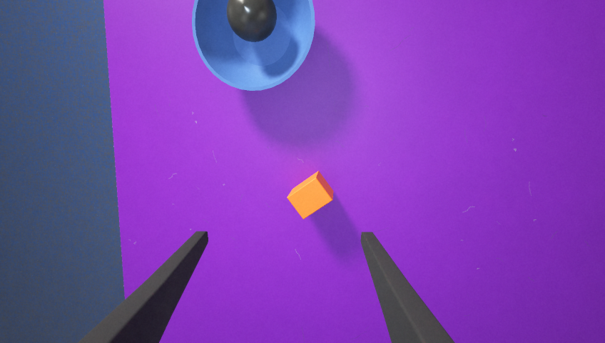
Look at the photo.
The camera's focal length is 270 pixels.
Can you measure the bowl at (253, 57) to the ball at (252, 18)? In cm, please. Round it. Answer: 5 cm
How far does the camera sit from the ball at (252, 18)? In cm, please. Round it. Answer: 22 cm
Say whether the spot at (410, 205) sits closer to the lens than the spot at (22, 225) does. Answer: Yes
